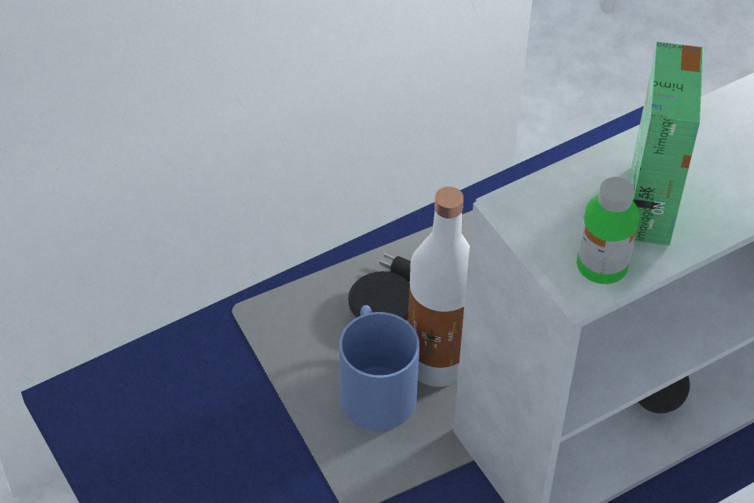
Estimate the mug at (378, 355)'s real width, not how big it looks in the image.
Answer:
0.09 m.
Say how far the bottle at (440, 291) is from the mug at (378, 355).
Answer:
0.17 m.
Could you tell me how long the mug at (378, 355) is in the real world?
Answer:
0.14 m.
Give the depth of the mug at (378, 355) relative to the camera.
Answer:
1.87 m.
